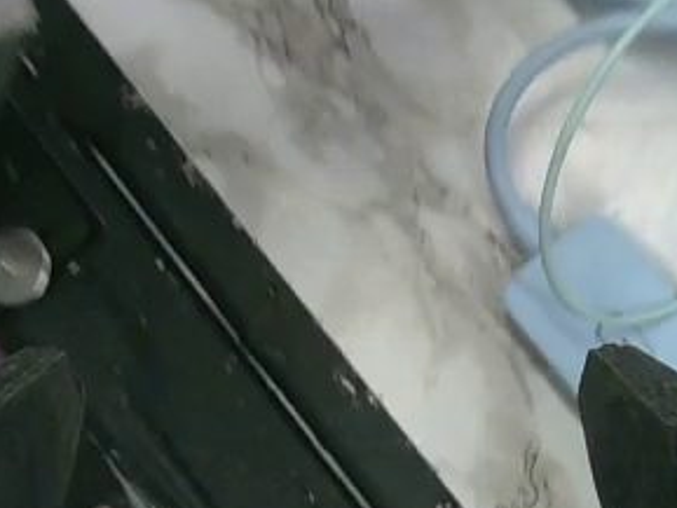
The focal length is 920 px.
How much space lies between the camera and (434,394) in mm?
319

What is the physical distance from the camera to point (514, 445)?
12.24 inches

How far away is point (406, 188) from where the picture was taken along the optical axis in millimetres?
328

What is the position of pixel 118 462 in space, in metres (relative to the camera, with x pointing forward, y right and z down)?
(0.341, -0.081, 0.077)

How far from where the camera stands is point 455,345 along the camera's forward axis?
31.9 centimetres

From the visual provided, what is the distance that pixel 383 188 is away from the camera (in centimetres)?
33.0

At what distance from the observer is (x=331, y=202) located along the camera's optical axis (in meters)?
0.33

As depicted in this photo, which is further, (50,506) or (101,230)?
(101,230)

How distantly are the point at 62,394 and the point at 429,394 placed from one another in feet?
0.64

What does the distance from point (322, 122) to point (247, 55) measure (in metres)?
0.04

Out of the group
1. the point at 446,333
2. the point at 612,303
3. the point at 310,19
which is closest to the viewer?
the point at 612,303

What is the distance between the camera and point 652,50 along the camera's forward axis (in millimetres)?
313

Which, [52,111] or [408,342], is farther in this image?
[52,111]

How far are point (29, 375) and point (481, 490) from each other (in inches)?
8.43

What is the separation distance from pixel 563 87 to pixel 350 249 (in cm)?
9.4

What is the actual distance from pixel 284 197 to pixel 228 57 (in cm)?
5.9

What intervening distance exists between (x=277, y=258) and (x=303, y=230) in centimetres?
1.4

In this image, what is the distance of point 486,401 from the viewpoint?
1.032 ft

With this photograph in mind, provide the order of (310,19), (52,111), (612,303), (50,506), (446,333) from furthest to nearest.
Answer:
(52,111), (310,19), (446,333), (612,303), (50,506)

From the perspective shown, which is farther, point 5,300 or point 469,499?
point 5,300

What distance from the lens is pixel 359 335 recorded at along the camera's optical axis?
0.33 meters

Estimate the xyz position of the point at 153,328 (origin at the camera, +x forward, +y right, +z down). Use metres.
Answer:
(0.346, -0.069, 0.028)

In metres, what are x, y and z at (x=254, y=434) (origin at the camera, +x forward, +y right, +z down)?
(0.333, -0.030, 0.065)
